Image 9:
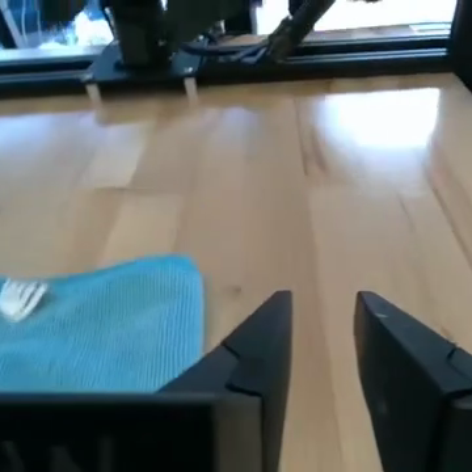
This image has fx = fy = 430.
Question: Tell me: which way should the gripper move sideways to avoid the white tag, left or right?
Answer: right

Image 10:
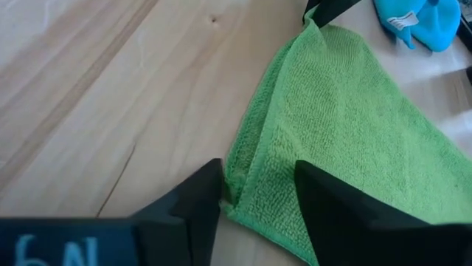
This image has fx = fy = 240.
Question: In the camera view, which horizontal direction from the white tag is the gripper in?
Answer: left

